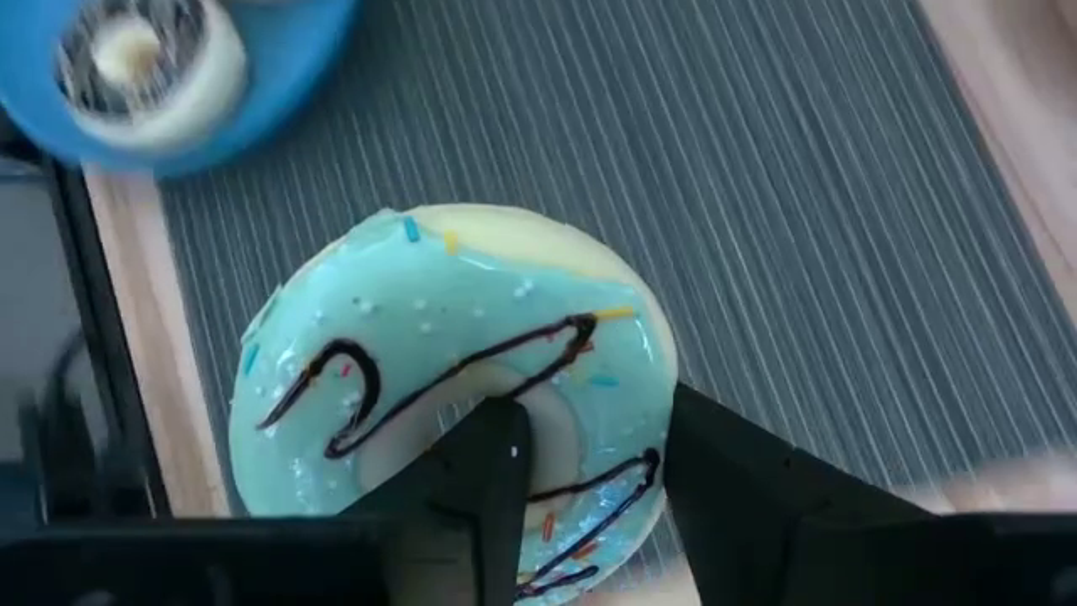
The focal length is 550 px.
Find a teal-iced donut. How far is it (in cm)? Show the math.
Pixel: (450, 396)
Edge pixels: (256, 315), (663, 456)
Size in the image = sqrt((663 - 256)^2 + (456 - 315)^2) = 431 px
True size: about 7.3 cm
Distance from the camera = focal length * true size / size in the image = 550 * 7.3 / 431 = 9.3 cm
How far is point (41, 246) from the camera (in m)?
0.27
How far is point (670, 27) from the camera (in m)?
0.24
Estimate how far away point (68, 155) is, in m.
0.24
